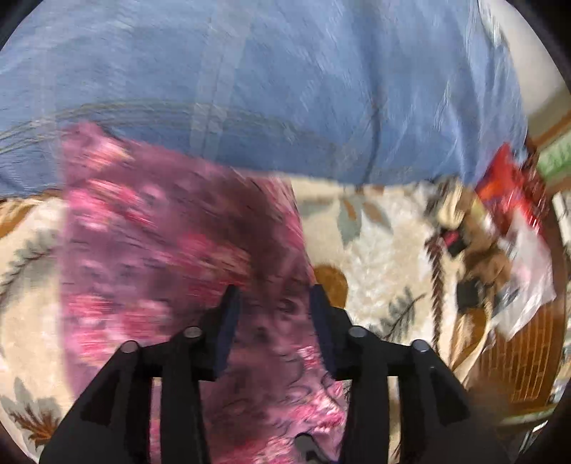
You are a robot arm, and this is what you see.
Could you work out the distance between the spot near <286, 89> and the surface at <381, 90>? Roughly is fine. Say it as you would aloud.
eleven centimetres
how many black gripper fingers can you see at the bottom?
there are two black gripper fingers.
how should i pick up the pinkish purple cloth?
pinch a fold or edge of it and lift slowly, since it's soft and will droop.
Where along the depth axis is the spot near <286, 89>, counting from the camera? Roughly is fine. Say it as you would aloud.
sixteen centimetres
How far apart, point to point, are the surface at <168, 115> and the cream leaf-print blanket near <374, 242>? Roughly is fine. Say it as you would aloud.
twenty-seven centimetres
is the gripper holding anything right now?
doesn't look like it, the fingers are open over the pinkish cloth
